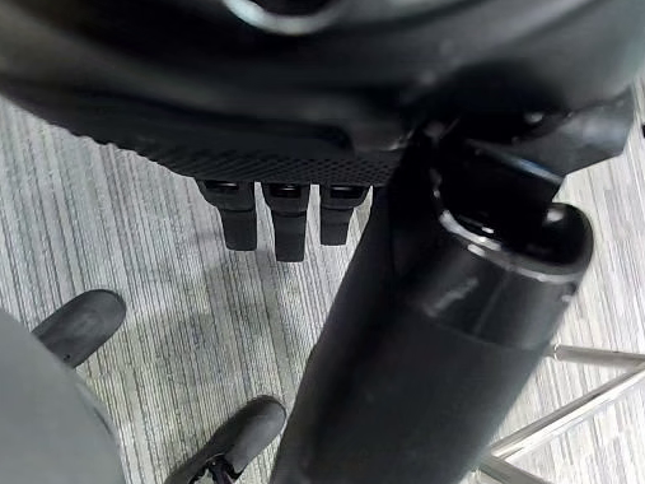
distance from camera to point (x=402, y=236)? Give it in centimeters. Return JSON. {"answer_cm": 7.1}
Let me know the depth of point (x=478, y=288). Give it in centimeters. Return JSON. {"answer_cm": 6.3}
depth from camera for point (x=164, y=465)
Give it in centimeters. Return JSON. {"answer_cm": 52.9}
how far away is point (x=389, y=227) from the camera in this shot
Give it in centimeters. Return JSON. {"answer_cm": 7.3}
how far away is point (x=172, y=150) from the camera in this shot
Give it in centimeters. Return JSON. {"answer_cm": 7.4}
